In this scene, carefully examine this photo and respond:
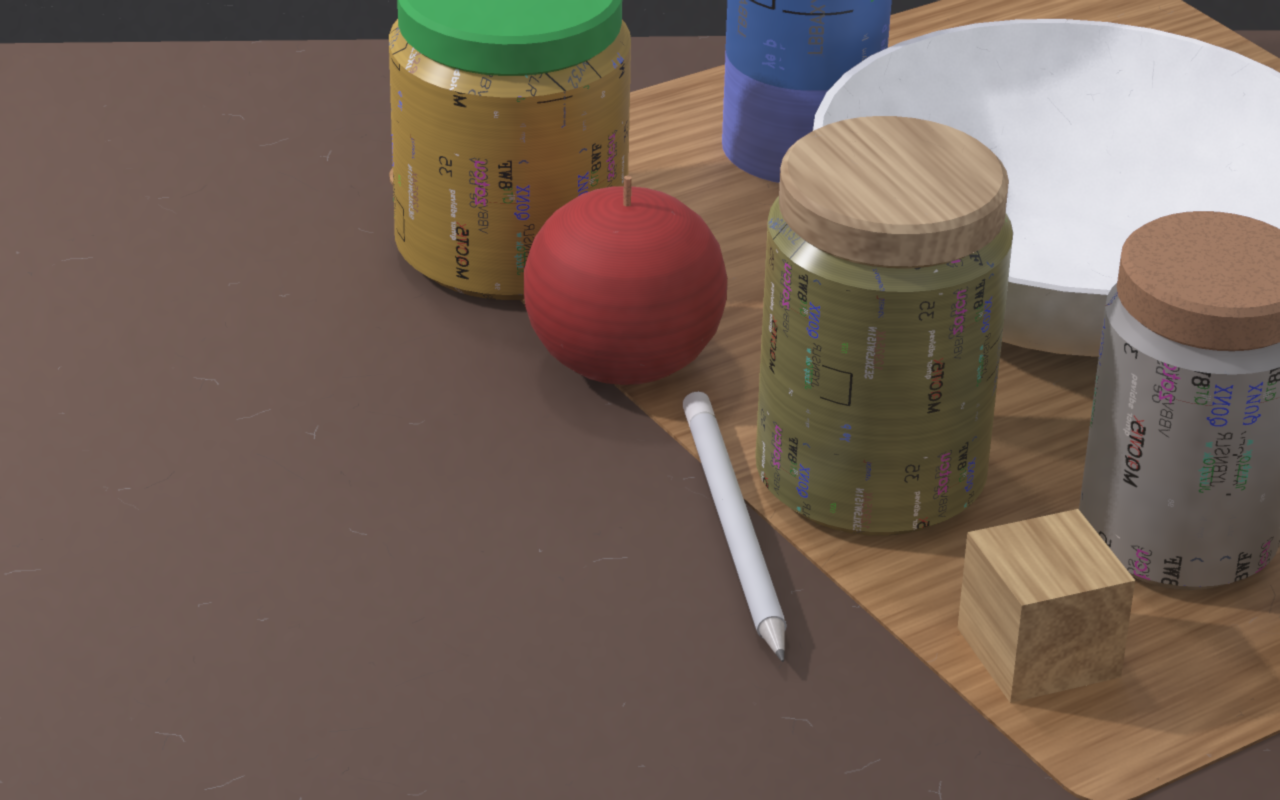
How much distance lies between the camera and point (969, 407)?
0.914 metres

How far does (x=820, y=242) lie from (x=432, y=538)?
0.156 meters

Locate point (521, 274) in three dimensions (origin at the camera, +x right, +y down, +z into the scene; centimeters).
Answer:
(-4.1, -4.3, 103.1)

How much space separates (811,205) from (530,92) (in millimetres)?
148

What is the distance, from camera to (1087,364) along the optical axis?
101.8cm

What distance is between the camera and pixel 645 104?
3.806ft

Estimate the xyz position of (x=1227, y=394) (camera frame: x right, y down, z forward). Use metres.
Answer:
(0.170, -0.002, 0.868)

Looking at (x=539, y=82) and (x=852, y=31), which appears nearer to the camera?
(x=539, y=82)

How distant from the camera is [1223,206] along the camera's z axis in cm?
107.7

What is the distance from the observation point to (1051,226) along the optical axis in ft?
3.556

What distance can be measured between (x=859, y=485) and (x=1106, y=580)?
0.092 metres

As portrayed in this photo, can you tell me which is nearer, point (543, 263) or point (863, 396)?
point (863, 396)

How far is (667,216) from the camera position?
3.199 feet

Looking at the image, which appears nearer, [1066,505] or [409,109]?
[1066,505]

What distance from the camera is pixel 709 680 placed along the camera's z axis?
879 mm

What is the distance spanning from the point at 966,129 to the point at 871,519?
22.8cm

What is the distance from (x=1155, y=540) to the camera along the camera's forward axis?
0.902m
